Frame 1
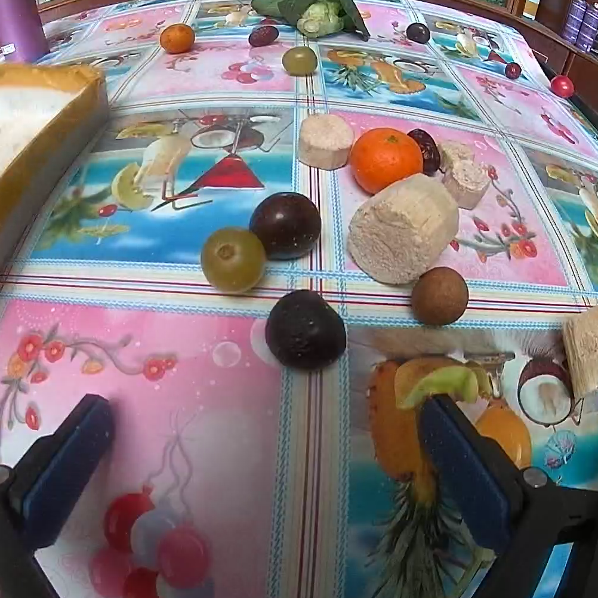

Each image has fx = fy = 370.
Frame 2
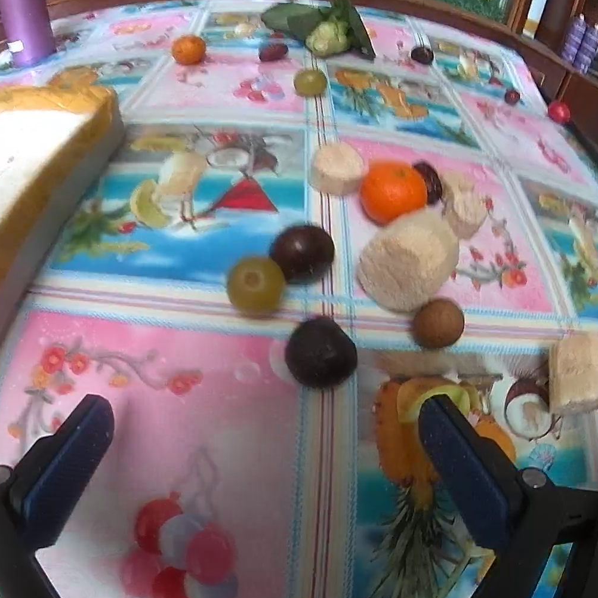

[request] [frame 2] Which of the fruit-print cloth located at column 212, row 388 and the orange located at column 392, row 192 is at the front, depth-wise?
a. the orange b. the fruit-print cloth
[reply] b
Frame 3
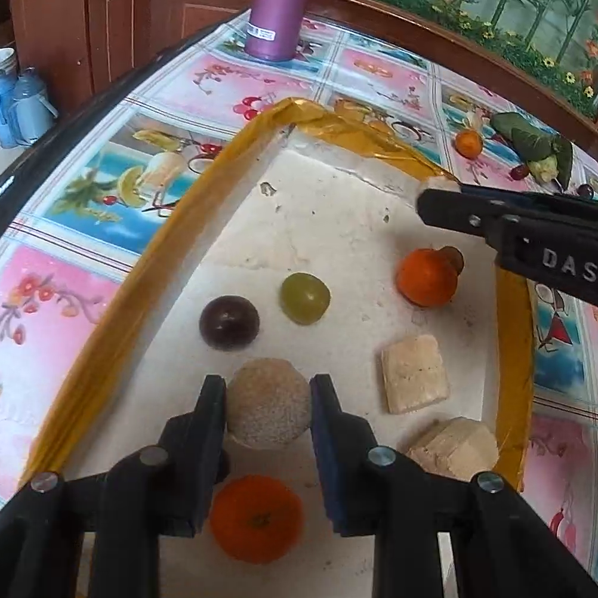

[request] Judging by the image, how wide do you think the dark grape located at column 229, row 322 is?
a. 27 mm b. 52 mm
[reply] a
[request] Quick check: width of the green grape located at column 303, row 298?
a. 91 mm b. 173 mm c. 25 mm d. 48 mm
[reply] c
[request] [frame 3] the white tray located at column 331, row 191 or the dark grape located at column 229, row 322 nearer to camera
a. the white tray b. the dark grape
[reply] b
